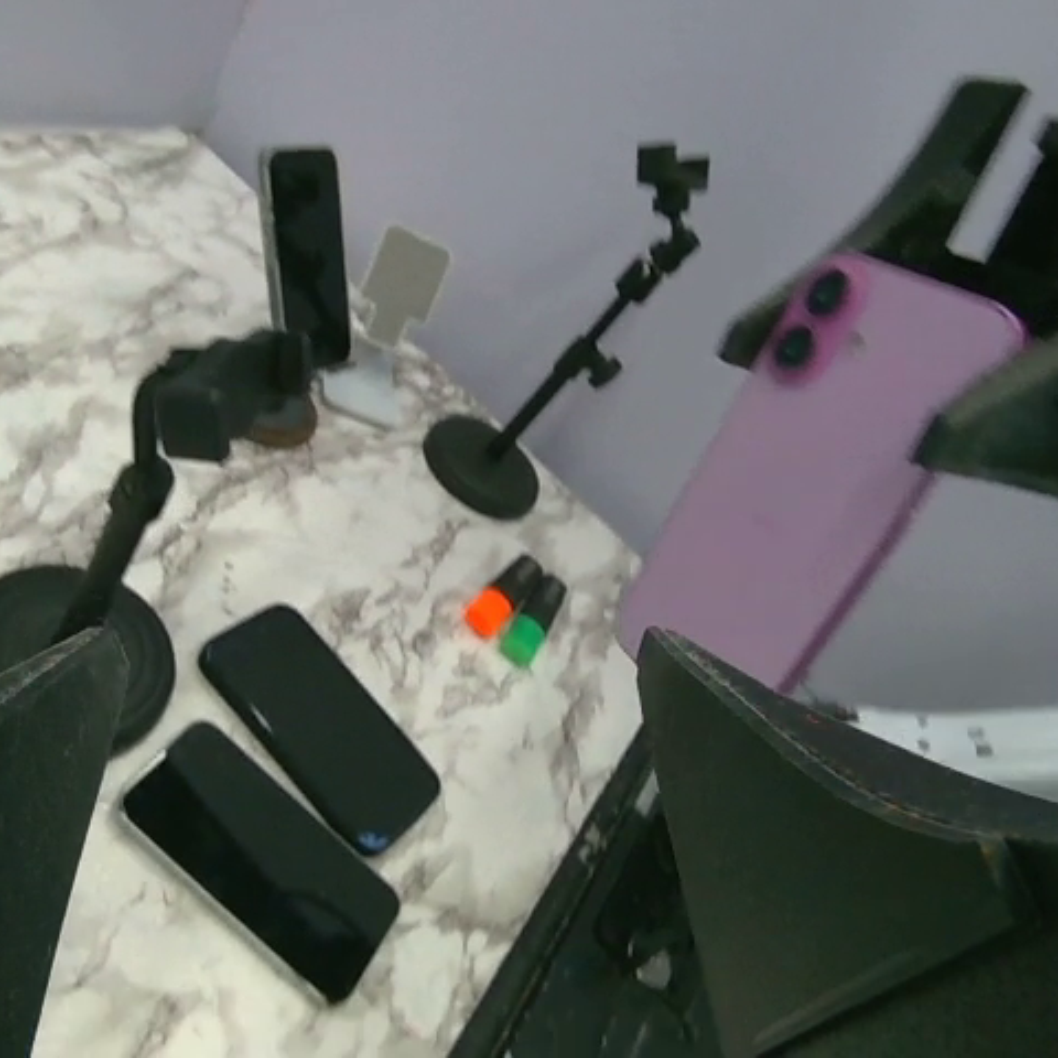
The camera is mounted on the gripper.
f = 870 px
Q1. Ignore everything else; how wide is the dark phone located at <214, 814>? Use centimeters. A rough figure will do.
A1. About 6 centimeters.

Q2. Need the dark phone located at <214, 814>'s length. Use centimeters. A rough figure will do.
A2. I make the dark phone located at <214, 814> about 14 centimeters.

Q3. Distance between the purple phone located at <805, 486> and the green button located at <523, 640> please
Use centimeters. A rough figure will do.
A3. Roughly 38 centimeters.

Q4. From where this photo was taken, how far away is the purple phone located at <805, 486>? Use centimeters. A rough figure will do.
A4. It's roughly 25 centimeters from the lens.

